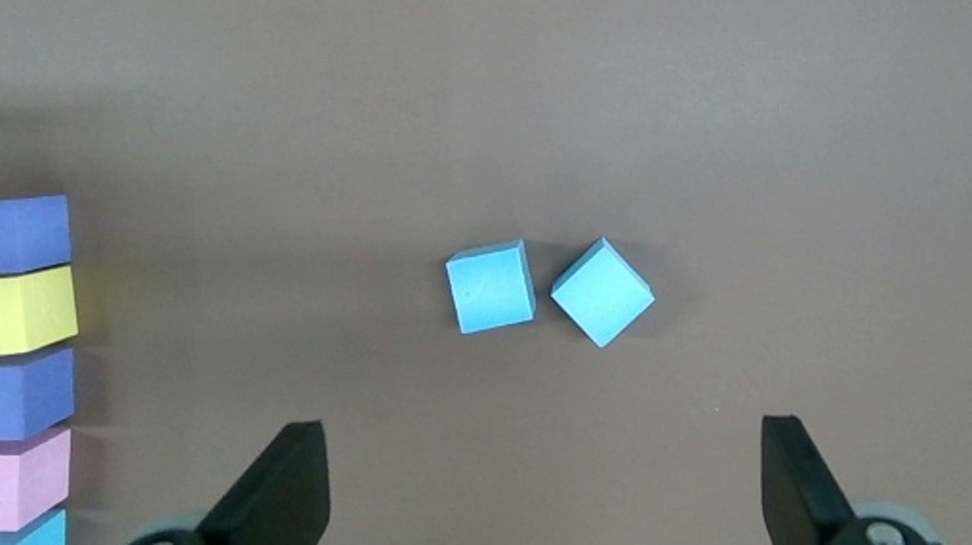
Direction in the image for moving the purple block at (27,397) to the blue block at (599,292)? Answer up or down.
up
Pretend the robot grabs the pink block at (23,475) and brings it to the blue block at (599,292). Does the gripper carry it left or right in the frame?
right
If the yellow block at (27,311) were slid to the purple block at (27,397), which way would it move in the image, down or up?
down
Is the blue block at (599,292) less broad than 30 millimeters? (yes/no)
no
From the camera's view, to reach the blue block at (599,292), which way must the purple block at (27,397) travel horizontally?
right
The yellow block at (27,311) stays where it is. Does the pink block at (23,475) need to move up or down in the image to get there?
up
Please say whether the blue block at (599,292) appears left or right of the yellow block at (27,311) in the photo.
right
